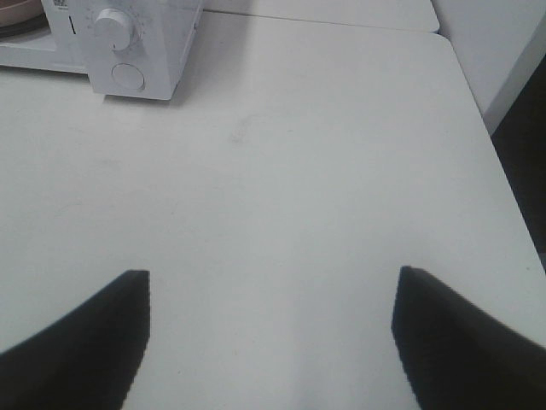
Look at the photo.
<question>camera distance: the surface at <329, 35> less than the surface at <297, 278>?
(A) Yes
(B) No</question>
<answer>B</answer>
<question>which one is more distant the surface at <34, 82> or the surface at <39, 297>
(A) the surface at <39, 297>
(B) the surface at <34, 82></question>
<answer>B</answer>
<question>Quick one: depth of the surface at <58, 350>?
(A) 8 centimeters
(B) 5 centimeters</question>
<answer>A</answer>
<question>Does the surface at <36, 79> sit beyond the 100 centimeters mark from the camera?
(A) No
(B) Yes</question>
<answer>A</answer>
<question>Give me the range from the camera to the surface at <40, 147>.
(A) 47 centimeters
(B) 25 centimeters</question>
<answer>A</answer>
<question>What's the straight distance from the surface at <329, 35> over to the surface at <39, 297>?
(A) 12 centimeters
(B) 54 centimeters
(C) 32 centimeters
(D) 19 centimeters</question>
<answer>B</answer>
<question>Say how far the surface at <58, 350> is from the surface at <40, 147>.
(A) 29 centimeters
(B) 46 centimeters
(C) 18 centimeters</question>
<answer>B</answer>
